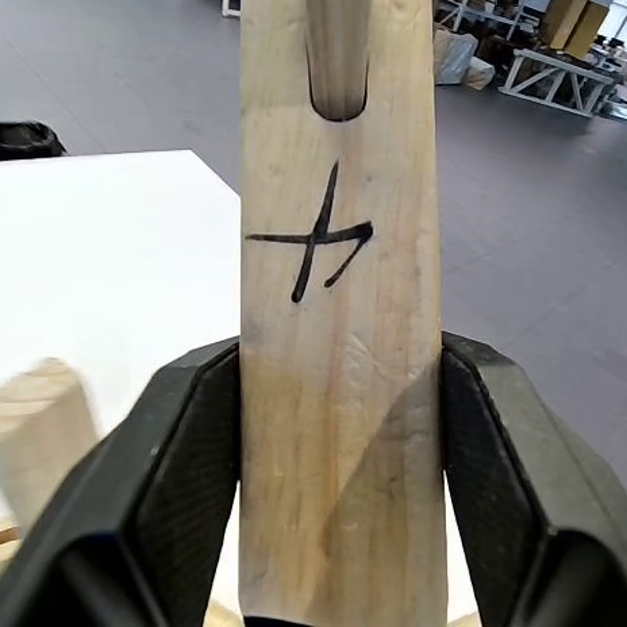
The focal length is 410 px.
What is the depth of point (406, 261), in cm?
8.2
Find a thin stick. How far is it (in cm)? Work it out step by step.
Pixel: (341, 66)
Endpoints: (307, 49), (366, 49)
Size in the image = 366 - 307 = 59 px
True size ~ 1.1 cm
Depth = focal length * true size / size in the image = 410 * 1.1 / 59 = 7.6 cm
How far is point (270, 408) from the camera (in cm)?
8.4
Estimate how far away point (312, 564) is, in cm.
8.2
